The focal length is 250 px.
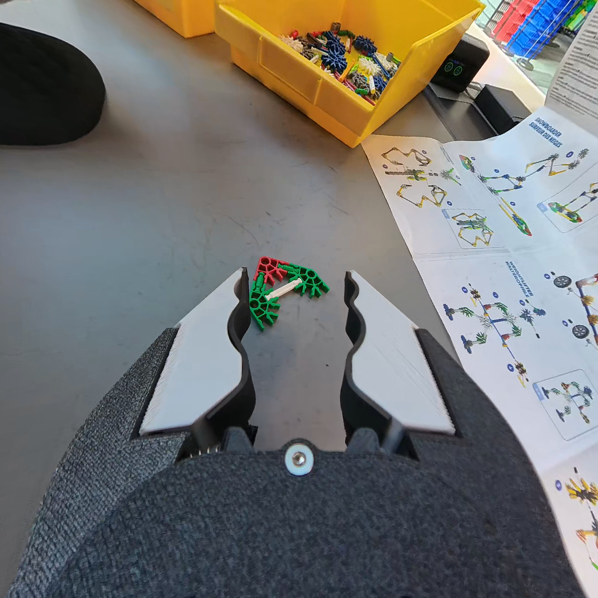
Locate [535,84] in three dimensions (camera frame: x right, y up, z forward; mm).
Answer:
(2915, 2643, 3092)

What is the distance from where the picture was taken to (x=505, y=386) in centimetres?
21.1

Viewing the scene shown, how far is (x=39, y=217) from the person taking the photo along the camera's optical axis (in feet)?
0.562

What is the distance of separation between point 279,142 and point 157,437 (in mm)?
292

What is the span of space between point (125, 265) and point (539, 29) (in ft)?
17.878

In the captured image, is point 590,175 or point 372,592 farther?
point 590,175

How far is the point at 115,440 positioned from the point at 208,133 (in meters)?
0.278

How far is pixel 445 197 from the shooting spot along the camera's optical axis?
30.2 cm

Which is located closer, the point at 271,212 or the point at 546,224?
the point at 271,212

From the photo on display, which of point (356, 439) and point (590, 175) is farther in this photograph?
point (590, 175)

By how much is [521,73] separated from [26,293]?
4919 millimetres

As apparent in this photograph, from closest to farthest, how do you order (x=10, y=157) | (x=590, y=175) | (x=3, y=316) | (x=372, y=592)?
(x=372, y=592) < (x=3, y=316) < (x=10, y=157) < (x=590, y=175)

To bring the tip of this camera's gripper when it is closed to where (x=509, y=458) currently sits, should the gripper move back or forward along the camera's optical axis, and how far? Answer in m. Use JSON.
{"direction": "back", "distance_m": 0.097}

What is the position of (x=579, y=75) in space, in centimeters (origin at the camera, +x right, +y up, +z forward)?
(32.3, 25.7, 28.9)

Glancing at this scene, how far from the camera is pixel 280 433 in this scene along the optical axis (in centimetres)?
15.4

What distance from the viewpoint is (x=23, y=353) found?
138 millimetres

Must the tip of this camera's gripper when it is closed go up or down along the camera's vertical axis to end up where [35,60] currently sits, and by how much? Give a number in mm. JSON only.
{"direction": "up", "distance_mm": 179}

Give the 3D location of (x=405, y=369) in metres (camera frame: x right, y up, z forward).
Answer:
(0.033, -0.022, 0.077)

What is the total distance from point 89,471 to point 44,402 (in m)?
0.120

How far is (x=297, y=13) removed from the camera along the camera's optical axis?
34.6cm

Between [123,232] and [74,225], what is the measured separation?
3.0 cm

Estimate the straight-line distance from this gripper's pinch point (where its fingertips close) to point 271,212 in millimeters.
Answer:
100

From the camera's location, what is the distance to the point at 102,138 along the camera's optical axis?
0.213m

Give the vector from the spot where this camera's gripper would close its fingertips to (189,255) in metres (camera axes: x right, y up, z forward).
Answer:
(-0.082, 0.018, 0.035)

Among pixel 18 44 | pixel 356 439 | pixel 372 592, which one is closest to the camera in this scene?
pixel 372 592

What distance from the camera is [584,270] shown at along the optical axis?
27.5 centimetres

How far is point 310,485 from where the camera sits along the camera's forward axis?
0.158ft
